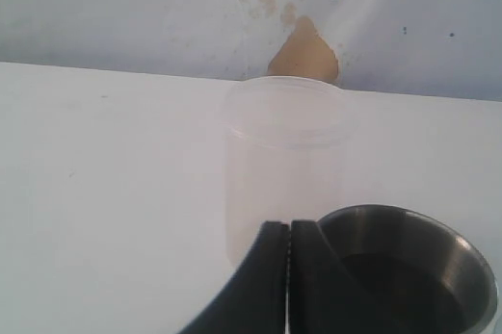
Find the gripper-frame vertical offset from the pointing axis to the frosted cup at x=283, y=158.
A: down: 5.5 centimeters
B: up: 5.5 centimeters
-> A
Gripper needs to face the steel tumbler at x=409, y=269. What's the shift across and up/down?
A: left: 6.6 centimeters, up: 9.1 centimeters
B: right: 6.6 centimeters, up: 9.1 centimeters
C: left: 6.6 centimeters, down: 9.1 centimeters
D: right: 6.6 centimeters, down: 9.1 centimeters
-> D
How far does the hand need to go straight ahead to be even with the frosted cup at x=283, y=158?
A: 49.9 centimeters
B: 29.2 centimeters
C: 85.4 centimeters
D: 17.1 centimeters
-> D
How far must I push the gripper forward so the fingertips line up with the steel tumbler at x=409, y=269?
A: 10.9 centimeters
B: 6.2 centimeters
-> A
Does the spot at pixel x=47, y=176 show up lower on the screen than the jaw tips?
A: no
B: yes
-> A
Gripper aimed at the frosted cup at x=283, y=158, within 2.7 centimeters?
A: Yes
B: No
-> B
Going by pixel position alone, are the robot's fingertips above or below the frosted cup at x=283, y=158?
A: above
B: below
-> B
